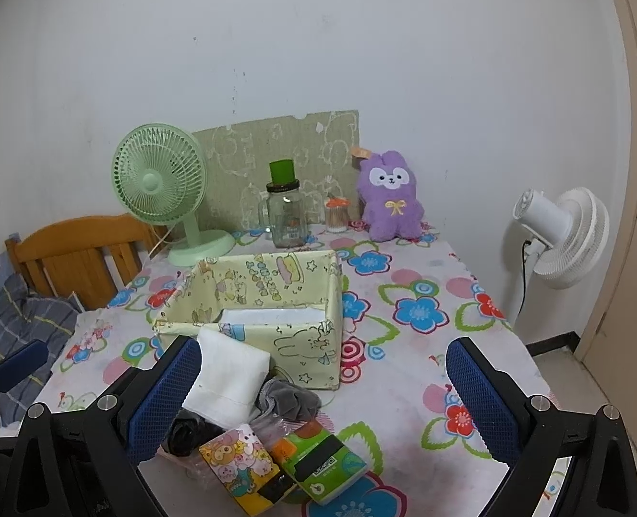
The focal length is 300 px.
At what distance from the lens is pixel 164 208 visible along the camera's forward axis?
53.1 cm

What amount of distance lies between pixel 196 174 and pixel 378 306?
0.41m

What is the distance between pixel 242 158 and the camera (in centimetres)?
70.0

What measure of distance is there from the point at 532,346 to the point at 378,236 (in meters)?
0.98

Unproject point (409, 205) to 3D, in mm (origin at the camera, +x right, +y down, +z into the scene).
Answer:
(197, -114, 611)

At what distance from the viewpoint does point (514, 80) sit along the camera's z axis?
1.867 ft

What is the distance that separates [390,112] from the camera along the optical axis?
2.106 feet

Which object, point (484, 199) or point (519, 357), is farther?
point (484, 199)

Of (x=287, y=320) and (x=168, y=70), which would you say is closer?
(x=287, y=320)

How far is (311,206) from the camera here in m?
0.76

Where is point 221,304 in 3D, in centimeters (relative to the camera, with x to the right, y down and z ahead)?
(-14.8, 7.0, 43.0)

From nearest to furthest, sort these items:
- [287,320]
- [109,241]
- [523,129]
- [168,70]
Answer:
[287,320] < [168,70] < [523,129] < [109,241]

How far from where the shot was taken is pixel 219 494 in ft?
0.64

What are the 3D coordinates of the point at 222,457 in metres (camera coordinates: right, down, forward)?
(-0.079, 0.163, 0.192)

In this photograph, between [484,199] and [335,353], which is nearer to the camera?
[335,353]

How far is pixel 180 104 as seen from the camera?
0.63 m

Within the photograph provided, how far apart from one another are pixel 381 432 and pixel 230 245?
0.55 metres

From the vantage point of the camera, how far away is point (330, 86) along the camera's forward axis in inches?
24.28

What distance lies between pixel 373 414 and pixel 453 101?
2.350 feet

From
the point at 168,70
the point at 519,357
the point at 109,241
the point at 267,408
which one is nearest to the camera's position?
the point at 267,408

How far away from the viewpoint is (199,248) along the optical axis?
0.65m

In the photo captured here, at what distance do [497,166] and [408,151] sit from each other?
27.2cm

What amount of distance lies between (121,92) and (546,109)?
1225mm
